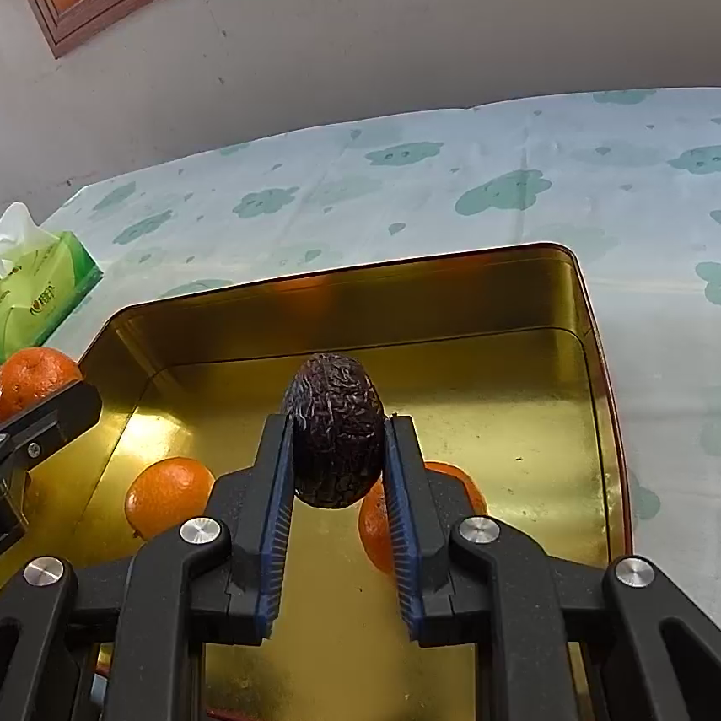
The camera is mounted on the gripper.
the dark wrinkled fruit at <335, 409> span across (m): 0.02
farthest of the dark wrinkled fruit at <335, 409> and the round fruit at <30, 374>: round fruit
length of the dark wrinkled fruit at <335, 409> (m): 0.04
